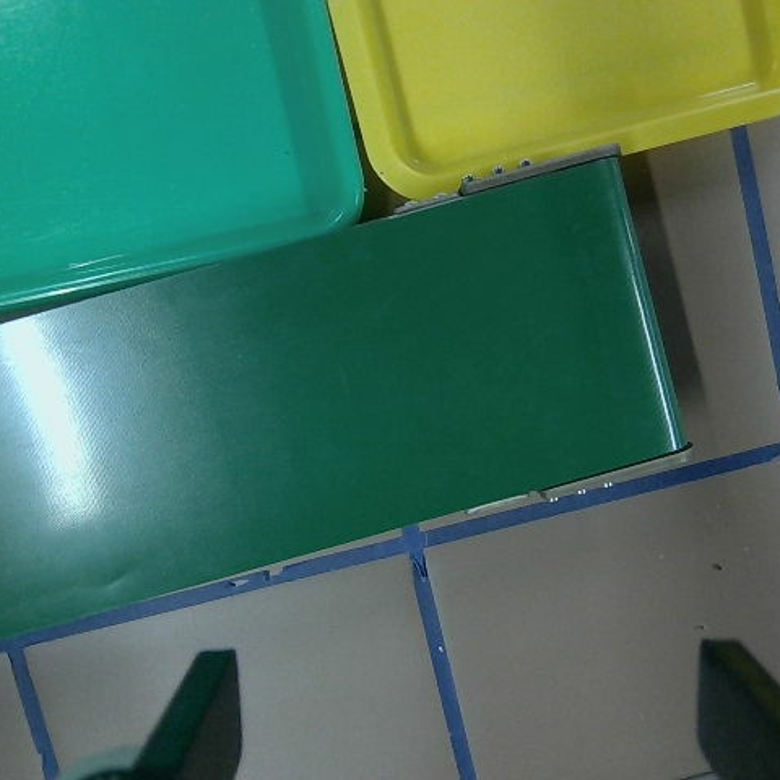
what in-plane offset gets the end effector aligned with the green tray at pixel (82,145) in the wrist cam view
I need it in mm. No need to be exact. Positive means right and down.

[-195, -164]

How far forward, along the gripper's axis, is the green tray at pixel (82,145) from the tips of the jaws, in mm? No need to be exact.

280

